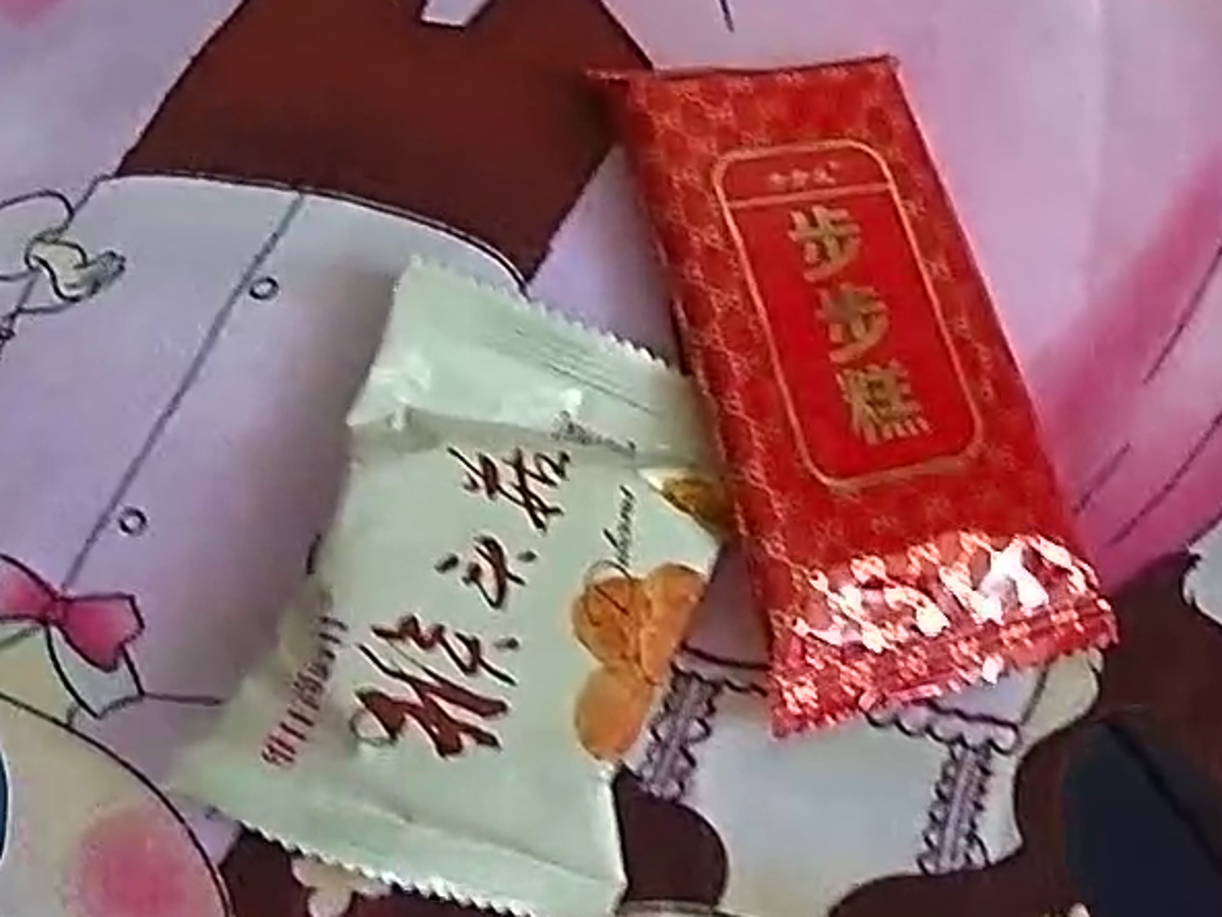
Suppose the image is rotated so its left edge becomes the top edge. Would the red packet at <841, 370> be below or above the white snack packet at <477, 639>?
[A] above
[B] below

B

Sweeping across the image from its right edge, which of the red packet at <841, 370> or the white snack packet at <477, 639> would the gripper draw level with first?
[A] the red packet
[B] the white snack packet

A

